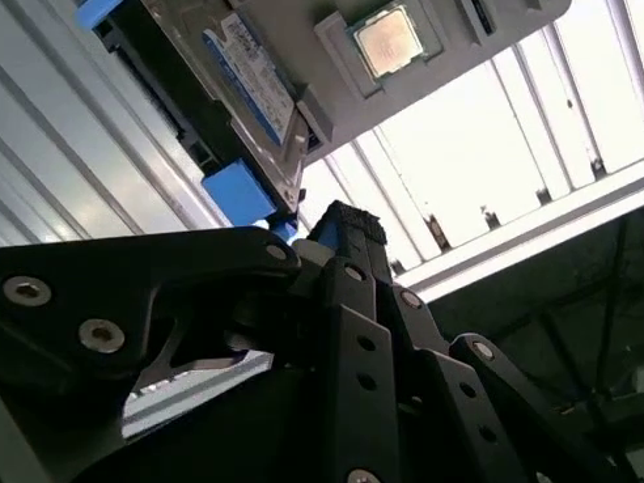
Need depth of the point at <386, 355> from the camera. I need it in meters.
0.096 meters
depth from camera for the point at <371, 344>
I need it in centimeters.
9.7 centimeters
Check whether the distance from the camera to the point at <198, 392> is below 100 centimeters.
yes
